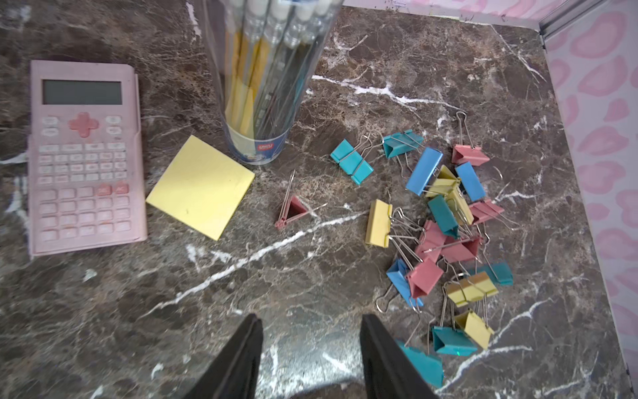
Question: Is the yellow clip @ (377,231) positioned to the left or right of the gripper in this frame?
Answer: right

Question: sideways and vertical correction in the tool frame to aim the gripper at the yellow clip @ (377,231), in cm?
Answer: 7.9 cm to the right and 6.6 cm down

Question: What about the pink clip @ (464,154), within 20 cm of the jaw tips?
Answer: nope

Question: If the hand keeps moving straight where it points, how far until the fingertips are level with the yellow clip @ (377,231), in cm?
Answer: approx. 16.0 cm

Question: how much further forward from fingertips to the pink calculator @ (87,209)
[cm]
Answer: approx. 10.8 cm

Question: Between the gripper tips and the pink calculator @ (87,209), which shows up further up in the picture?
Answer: the pink calculator @ (87,209)

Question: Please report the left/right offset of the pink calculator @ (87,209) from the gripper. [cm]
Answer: 19.6 cm to the left

